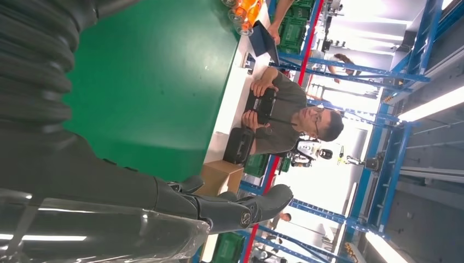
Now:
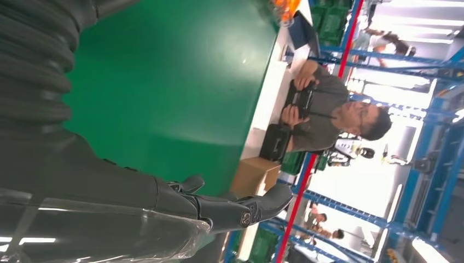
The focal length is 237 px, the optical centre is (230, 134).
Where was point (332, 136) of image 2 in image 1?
[293, 139]
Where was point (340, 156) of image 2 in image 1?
[302, 157]
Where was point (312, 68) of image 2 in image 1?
[273, 75]
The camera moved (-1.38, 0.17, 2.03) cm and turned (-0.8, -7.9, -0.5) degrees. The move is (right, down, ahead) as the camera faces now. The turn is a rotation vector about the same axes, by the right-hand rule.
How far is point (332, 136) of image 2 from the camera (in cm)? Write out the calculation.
Match in image 1: (293, 139)
Lens distortion: small
Corrected for the turn = (293, 139) rotated by (0.8, 7.9, 0.5) degrees = (330, 137)
Disparity in x = 330 - 332 = -2 px, too small to triangulate
Depth ~ 124.6 cm
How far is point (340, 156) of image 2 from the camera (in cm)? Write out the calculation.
Match in image 1: (302, 157)
Lens distortion: small
Corrected for the turn = (302, 157) rotated by (0.8, 7.9, 0.5) degrees = (339, 156)
Disparity in x = 339 - 340 = -1 px, too small to triangulate
Depth ~ 359.8 cm
